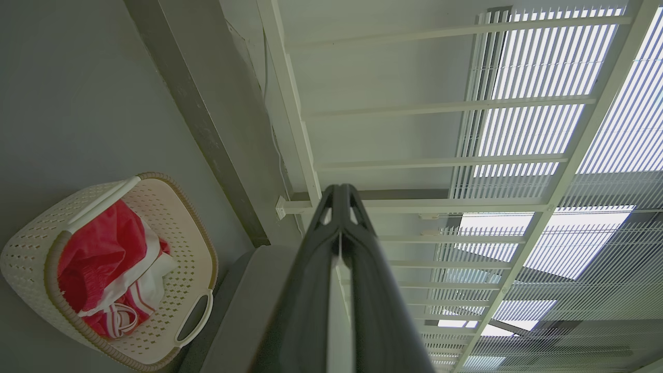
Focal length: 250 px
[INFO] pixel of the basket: 179,232
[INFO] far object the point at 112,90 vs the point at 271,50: point at 271,50
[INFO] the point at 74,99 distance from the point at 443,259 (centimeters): 134.8
